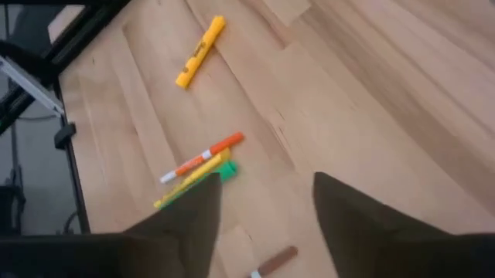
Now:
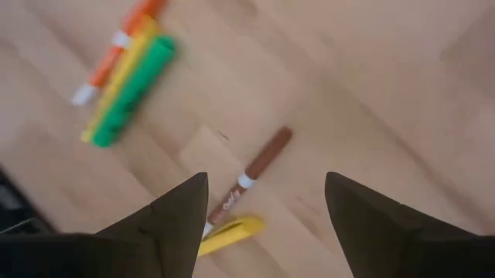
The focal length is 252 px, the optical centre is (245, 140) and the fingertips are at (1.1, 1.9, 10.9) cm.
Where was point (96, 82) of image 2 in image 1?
[178, 172]
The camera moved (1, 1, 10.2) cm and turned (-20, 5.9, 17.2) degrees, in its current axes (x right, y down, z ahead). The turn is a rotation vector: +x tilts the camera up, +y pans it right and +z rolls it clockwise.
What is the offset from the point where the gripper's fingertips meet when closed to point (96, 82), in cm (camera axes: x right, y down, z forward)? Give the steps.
In image 1: (178, 172)
Lens distortion: small
Without the rotation = (178, 172) rotated by (20, -5.9, -17.2) degrees = (149, 107)
Disparity in x = 149 − 96 = 53 px
Pixels from centre = 149 − 245 = -96 px
Depth = (focal length × move right − pixels from centre × move ahead) / disparity = (252 × 1 − (-96) × 10.2) / 53 = (252 − (-979.2)) / 53 = 1231.2 / 53 = 23.2 cm
Right of the camera ≈ -13.9 cm
Down from the camera ≈ -5.4 cm
From the fingertips = (right, down, depth) − fingertips = (-13.9, -5.4, 23.2) − (1.1, 1.9, 10.9) = (-15.0, -7.3, 12.3) cm
Between the fingers? no
